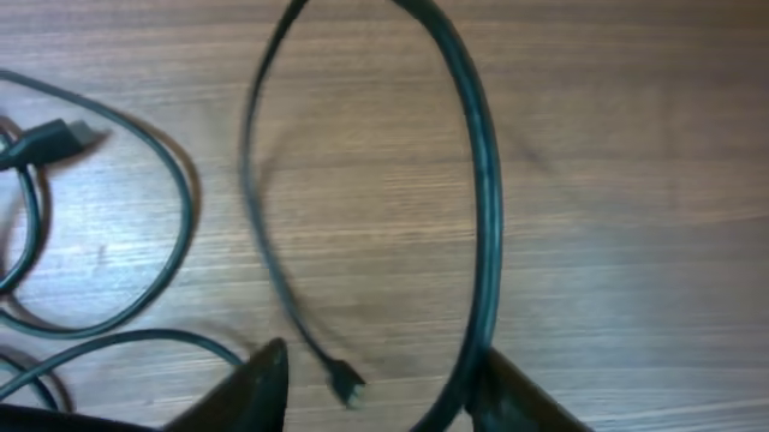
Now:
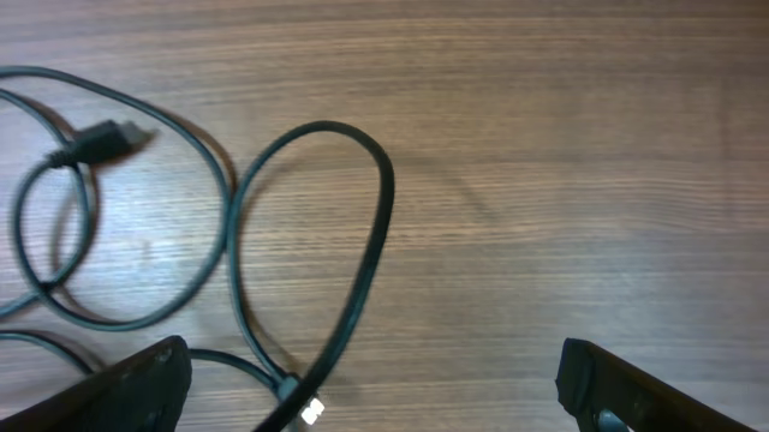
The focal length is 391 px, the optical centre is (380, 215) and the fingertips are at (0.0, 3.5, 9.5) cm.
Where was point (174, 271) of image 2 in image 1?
[131, 276]
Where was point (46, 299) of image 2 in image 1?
out of view
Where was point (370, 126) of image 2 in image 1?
[330, 127]
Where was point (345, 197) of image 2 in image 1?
[307, 198]
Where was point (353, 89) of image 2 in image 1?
[313, 90]
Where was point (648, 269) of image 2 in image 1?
[599, 263]
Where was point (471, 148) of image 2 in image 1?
[429, 148]
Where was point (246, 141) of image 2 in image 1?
[206, 141]
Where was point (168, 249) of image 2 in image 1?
[125, 252]
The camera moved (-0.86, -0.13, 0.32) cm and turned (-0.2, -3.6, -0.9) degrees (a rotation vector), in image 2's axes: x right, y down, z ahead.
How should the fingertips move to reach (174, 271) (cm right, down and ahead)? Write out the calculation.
Match in image 1: (131, 276)
Lens distortion: small, but the point shifts too little to triangulate reliably
Estimated depth ~ 24.0 cm
Right of the camera = (x - centre x) * depth / focal length = (174 - 380) * 24.0 / 391 = -12.6 cm
Down from the camera = (y - centre y) * depth / focal length = (271 - 215) * 24.0 / 391 = 3.4 cm
From the fingertips = (right, down, depth) - fingertips = (-12.6, 3.4, 24.0) - (0.0, 3.5, 9.5) = (-12.6, -0.1, 14.5) cm
Is that point where the fingertips would close? no
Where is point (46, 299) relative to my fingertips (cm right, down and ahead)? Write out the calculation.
Match in image 1: out of view, so can't triangulate
Estimated depth ~ 23.0 cm
Right of the camera ~ -19.9 cm
Down from the camera ~ 5.0 cm
From the fingertips = (right, down, depth) - fingertips = (-19.9, 5.0, 23.0) - (0.0, 3.5, 9.5) = (-19.9, 1.5, 13.5) cm
Is that point where the fingertips would close? no
